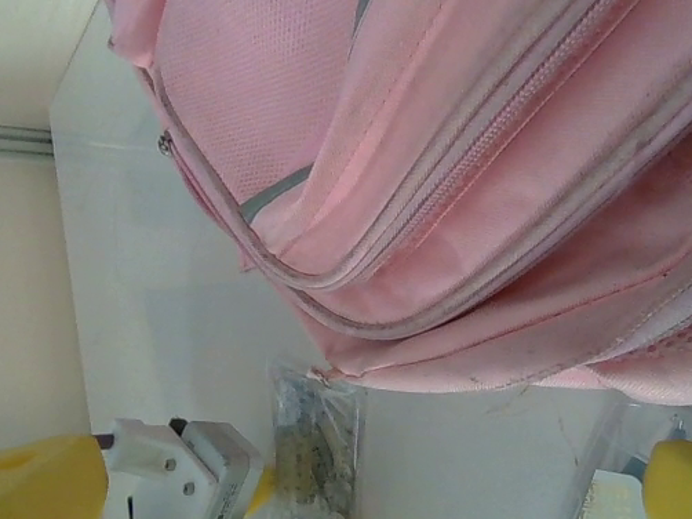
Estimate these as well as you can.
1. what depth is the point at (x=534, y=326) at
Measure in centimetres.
15.1 cm
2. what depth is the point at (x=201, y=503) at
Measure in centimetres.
24.5 cm
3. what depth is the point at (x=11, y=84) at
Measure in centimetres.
71.1 cm
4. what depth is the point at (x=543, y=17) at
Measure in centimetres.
12.2 cm
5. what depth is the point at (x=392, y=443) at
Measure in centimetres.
28.7 cm
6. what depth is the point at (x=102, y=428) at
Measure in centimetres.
67.0 cm
